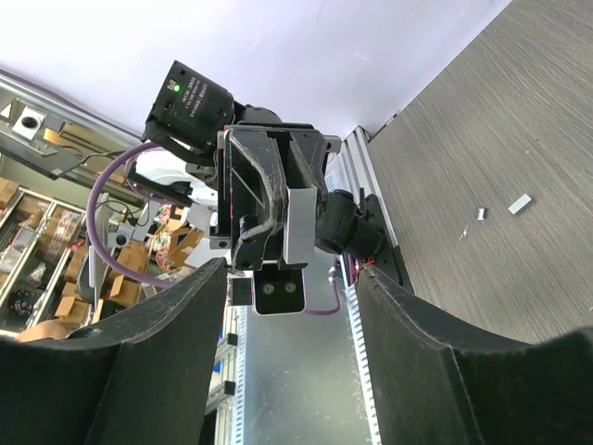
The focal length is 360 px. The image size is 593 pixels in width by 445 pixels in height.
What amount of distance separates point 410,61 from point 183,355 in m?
0.739

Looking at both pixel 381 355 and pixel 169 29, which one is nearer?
pixel 381 355

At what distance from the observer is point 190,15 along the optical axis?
622 mm

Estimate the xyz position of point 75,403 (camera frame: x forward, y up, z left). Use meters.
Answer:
(0.053, -0.027, 0.033)

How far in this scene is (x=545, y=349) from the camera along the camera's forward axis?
0.041 metres

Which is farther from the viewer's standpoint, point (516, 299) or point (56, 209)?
point (56, 209)

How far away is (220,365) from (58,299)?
3.101 meters

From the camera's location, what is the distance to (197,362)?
0.341ft

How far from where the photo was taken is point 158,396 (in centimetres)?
7.5

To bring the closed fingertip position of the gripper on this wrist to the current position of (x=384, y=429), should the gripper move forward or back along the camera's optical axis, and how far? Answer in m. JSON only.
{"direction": "back", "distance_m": 0.049}

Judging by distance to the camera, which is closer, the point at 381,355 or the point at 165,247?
the point at 381,355

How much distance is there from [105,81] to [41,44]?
0.363 ft

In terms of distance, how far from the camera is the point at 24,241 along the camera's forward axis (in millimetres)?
3302

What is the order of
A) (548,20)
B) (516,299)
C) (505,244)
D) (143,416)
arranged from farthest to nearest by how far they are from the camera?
(548,20)
(505,244)
(516,299)
(143,416)

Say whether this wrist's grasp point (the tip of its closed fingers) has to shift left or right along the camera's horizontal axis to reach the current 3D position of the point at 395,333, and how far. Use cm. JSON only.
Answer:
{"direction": "right", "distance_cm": 2.7}

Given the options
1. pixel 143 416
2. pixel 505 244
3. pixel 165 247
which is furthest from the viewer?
pixel 165 247

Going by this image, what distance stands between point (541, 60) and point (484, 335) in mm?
555

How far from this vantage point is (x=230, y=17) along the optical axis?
62.8cm

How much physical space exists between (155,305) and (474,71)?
636 mm

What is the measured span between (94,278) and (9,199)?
3.581m

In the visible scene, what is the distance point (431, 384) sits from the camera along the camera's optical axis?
0.065 metres

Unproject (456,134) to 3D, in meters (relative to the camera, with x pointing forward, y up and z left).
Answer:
(0.558, 0.135, -0.245)

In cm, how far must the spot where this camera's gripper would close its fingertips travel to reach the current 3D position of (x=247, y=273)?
16.0

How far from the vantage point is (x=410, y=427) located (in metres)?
0.078

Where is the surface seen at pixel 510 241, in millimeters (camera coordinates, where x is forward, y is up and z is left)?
(424, -23, -250)

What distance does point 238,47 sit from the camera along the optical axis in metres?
0.668

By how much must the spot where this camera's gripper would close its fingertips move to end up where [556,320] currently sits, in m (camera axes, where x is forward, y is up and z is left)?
(0.206, -0.079, -0.259)
